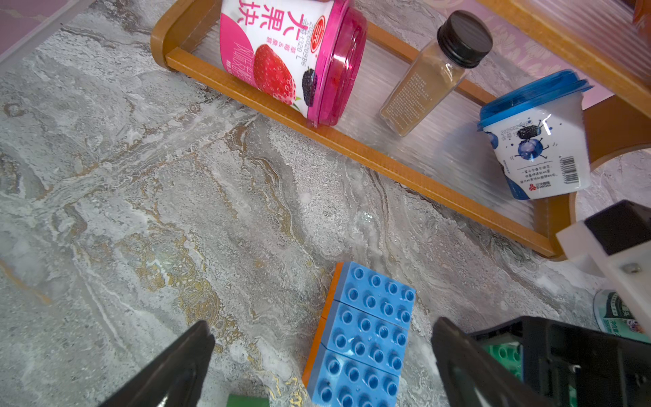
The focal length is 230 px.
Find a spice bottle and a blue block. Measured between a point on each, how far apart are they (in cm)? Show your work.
Spice bottle: at (462, 44), depth: about 17.4 cm
Blue block: at (367, 290), depth: about 18.7 cm
Difference across the image: about 19.4 cm
Depth difference = 18.7 - 17.4 = 1.3 cm
Straight-line distance = sqrt(difference across the image^2 + depth difference^2) = sqrt(19.4^2 + 1.3^2) = 19.4 cm
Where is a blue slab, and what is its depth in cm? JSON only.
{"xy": [358, 335], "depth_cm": 17.6}
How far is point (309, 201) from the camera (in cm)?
23.6
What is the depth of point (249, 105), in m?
0.225
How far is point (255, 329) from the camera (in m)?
0.193
